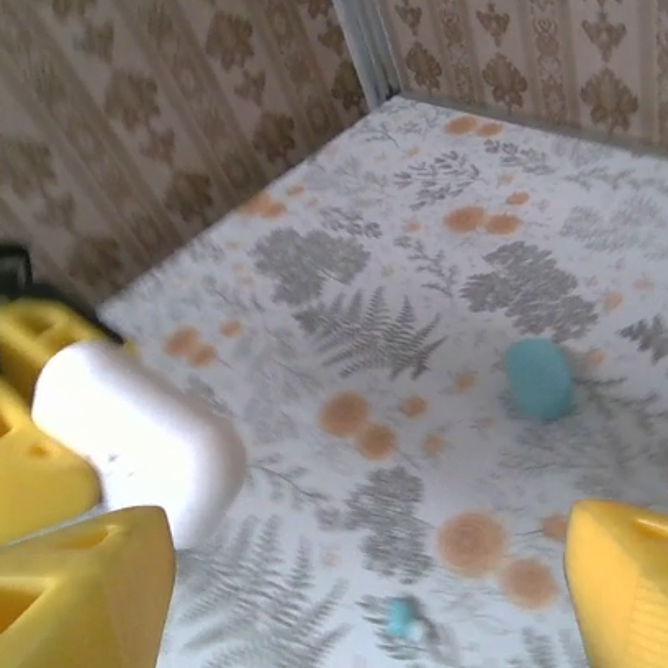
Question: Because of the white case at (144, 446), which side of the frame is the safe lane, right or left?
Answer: Right.

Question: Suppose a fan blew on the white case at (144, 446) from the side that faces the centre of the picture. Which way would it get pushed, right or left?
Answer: Left.

